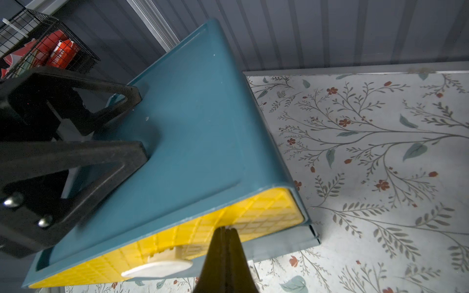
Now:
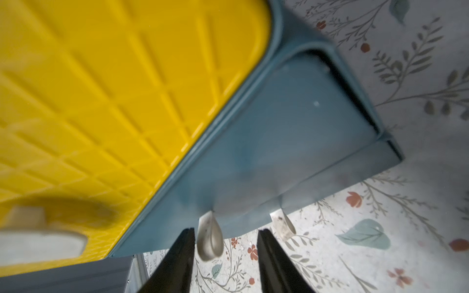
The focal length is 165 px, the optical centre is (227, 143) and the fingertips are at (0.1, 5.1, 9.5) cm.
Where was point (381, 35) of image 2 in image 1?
[320, 167]
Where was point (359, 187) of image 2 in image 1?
[297, 254]
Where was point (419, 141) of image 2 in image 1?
[328, 234]
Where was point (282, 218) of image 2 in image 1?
[252, 267]
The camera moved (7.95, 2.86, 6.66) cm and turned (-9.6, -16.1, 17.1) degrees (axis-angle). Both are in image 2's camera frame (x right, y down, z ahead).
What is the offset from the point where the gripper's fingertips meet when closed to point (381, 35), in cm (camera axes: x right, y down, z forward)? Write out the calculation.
Same point in image 1: (320, 167)
Lens distortion: small, but non-square pixels can throw off triangulation
Depth by eye: about 14.4 cm
Right of the camera: about 13.6 cm
Down from the camera: about -8.8 cm
From the fingertips = (right, down, depth) - fingertips = (13.6, -8.8, 14.4) - (0.1, 5.1, 9.5) = (13.5, -13.9, 4.9) cm
Between the fingers? no
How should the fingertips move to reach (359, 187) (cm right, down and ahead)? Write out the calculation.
Same point in image 1: (297, 254)
Lens distortion: small, but non-square pixels can throw off triangulation
Depth by eye: about 13.5 cm
Right of the camera: about 10.9 cm
Down from the camera: about 3.4 cm
From the fingertips = (right, down, depth) - fingertips = (10.9, 3.4, 13.5) - (0.1, 5.1, 9.5) = (10.8, -1.7, 4.0) cm
Between the fingers? no
